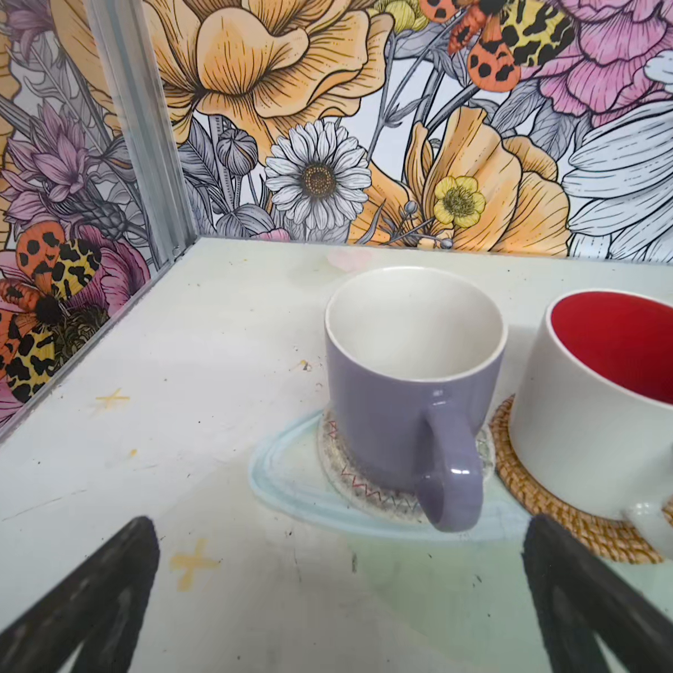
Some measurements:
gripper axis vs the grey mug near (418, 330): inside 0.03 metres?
no

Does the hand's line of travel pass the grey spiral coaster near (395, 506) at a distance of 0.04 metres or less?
no

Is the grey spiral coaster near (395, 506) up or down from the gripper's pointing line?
down

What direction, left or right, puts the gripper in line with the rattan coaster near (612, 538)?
right

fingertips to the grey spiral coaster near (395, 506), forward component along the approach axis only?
~0.077 metres

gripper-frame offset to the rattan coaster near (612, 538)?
0.137 metres right / 0.087 metres down / 0.061 metres forward

